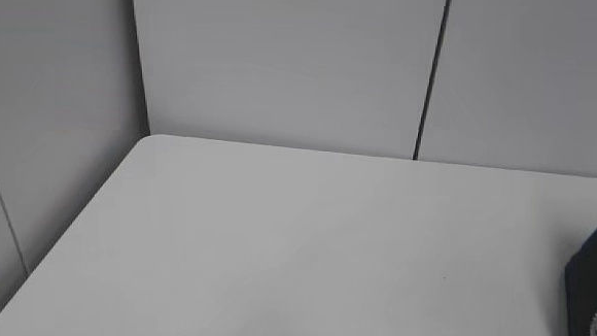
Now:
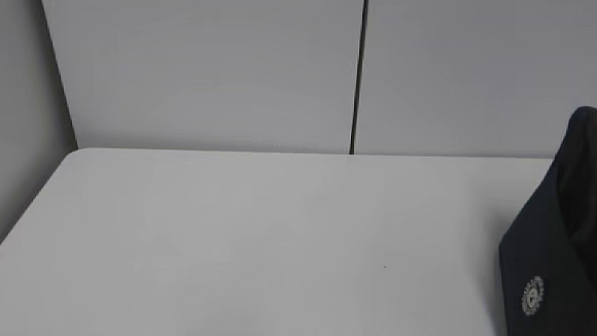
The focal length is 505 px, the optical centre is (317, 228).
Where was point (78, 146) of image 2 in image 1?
[150, 132]
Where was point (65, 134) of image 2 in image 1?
[139, 119]
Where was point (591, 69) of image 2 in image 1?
out of view
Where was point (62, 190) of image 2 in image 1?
[133, 172]
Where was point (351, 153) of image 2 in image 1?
[415, 158]
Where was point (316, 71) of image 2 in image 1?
[388, 73]
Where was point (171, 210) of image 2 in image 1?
[234, 201]
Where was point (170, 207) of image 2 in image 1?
[233, 198]
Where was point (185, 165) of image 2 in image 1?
[250, 158]
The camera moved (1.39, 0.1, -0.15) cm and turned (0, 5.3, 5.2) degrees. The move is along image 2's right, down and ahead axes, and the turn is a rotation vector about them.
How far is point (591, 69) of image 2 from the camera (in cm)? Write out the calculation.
Match in image 1: out of view, so can't triangulate
Depth by eye: about 67.5 cm
